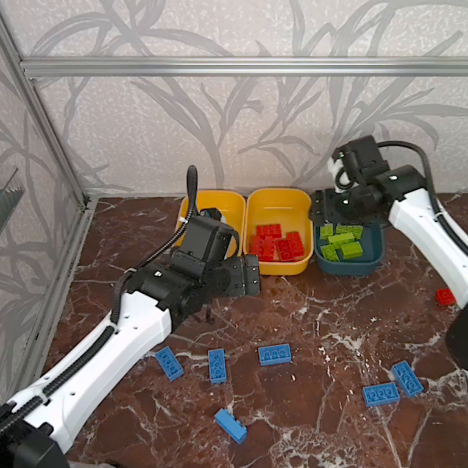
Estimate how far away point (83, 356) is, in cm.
47.0
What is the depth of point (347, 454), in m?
0.82
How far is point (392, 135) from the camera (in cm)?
113.0
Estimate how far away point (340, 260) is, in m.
1.07
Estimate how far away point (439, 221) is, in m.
0.62
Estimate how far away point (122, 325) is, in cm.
50.7
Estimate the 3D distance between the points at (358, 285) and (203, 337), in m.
0.37
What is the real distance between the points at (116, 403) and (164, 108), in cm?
65.9
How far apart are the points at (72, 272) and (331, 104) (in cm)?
74.2
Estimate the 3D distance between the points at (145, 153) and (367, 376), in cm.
76.9
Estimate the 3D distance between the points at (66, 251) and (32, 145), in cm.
28.6
